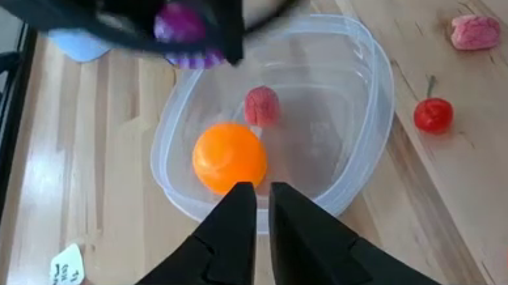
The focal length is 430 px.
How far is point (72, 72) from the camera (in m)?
0.534
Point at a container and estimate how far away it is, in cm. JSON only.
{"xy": [318, 60], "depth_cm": 35.7}
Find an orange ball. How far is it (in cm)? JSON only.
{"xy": [228, 157], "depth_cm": 29.5}
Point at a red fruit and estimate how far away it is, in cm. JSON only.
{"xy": [434, 109], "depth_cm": 27.2}
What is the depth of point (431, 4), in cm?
33.3
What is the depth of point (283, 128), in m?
0.336
